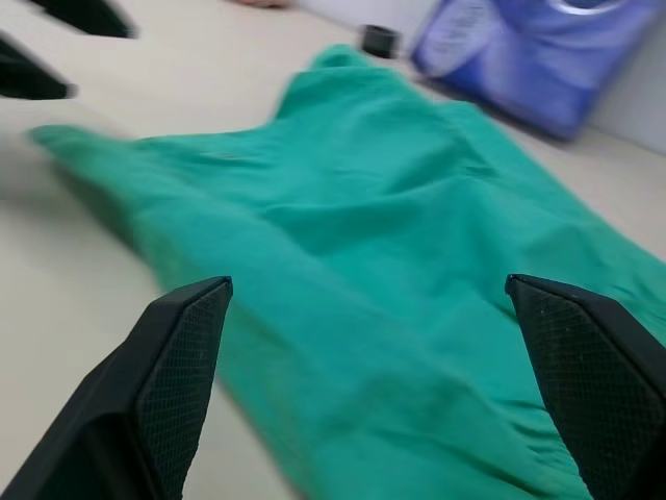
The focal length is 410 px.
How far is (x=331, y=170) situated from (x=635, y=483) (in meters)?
0.245

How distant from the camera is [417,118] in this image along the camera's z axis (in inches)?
11.77

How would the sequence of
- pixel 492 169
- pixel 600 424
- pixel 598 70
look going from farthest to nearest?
1. pixel 598 70
2. pixel 492 169
3. pixel 600 424

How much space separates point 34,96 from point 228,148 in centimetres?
12.7

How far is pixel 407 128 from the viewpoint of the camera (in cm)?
29.7

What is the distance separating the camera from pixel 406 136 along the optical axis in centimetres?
29.2

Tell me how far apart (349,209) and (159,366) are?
18.8 cm

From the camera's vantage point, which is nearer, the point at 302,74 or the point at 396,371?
the point at 396,371

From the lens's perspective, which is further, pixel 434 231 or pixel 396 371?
pixel 434 231

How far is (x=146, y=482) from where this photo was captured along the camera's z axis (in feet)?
0.199

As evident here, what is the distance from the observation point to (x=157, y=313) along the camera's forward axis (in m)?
0.074

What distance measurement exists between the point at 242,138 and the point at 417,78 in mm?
373

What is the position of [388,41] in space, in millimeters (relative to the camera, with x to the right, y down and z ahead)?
(97, -330, 645)

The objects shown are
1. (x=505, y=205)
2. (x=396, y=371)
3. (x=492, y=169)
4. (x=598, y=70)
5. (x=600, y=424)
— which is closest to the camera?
(x=600, y=424)

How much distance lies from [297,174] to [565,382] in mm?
236

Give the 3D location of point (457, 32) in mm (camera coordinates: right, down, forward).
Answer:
(168, -280, 525)

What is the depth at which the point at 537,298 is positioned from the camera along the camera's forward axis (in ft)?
0.293

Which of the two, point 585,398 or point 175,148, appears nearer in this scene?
point 585,398

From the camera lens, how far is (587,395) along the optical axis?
2.81 inches

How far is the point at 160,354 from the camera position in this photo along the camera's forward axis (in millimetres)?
64

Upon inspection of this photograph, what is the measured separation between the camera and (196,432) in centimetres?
7.7

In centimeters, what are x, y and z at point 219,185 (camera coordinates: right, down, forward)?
(-7.2, -4.2, 27.2)

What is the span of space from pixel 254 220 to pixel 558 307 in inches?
5.97
